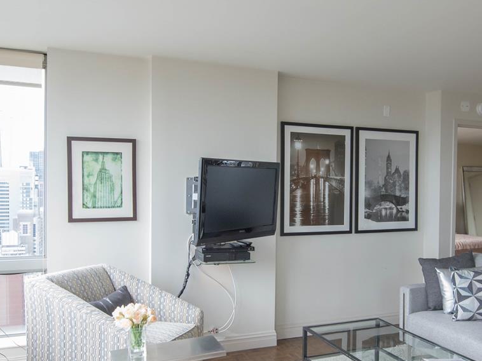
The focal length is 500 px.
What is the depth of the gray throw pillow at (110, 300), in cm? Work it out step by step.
Edge pixels: (92, 305), (128, 288)
Physical size ≈ 26.3 cm
Size in pixels = √((128 - 92)² + (305 - 288)²) = 40 px
Distance = focal length × physical size / size in pixels = 500 × 26.3 / 40 = 328.8 cm
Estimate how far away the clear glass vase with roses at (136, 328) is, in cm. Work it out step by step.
Edge pixels: (135, 303), (135, 357)
Physical size ≈ 27.8 cm
Size in pixels = 357 - 303 = 54 px
Distance = focal length × physical size / size in pixels = 500 × 27.8 / 54 = 257.4 cm
